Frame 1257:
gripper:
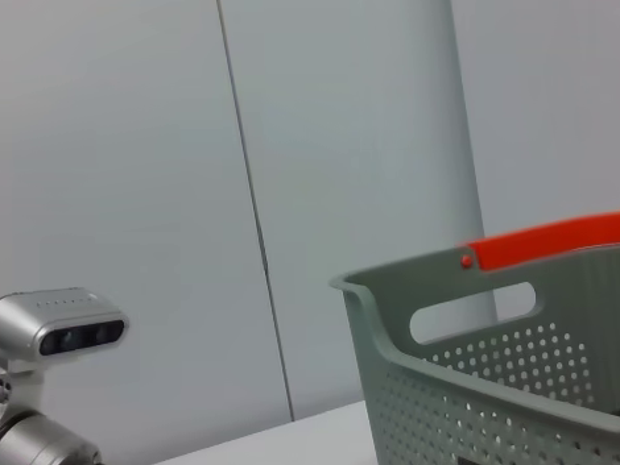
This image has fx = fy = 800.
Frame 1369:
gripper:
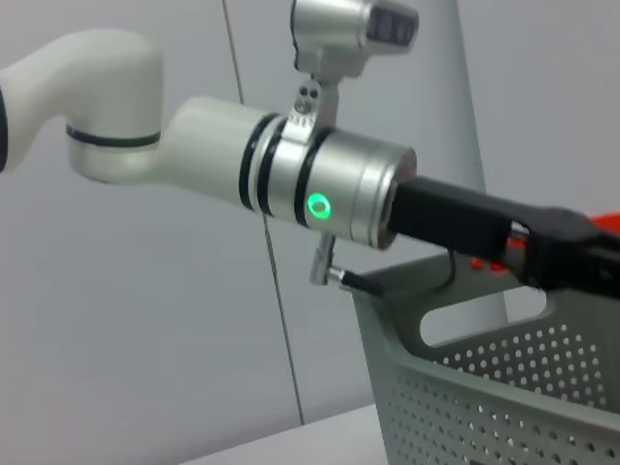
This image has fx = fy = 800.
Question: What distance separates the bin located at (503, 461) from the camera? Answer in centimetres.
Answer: 38.8

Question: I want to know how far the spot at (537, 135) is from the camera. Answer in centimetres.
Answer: 82.6

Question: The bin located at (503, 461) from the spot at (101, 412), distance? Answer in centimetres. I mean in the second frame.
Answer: 51.4

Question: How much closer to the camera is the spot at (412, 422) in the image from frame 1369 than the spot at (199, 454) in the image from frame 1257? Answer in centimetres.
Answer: 33.3

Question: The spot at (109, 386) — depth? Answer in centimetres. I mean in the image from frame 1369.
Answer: 79.9

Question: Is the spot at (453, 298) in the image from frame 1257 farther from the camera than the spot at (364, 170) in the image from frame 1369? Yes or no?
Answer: Yes

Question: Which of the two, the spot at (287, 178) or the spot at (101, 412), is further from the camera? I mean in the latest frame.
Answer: spot at (101, 412)

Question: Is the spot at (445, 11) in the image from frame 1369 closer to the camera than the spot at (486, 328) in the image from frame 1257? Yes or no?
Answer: No

